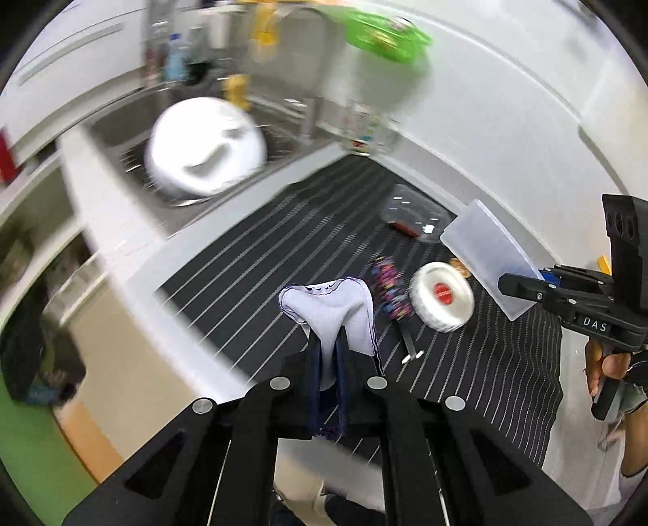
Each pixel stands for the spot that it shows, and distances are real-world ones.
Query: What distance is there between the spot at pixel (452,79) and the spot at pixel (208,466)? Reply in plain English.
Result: 55.7 cm
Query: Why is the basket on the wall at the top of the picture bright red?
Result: The basket at the top isn't red; it is bright green.
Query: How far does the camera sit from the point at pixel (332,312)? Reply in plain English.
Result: That's 11.2 cm.
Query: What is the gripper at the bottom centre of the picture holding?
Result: A light-coloured cloth with dark edging
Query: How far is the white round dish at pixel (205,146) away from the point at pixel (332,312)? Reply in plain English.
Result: Just about 37.2 cm.
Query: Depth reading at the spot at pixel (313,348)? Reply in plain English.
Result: The depth is 9.8 cm.
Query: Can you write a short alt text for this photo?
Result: A black robotic gripper holds a pale cloth over a dark striped mat on a kitchen counter beside a sink.
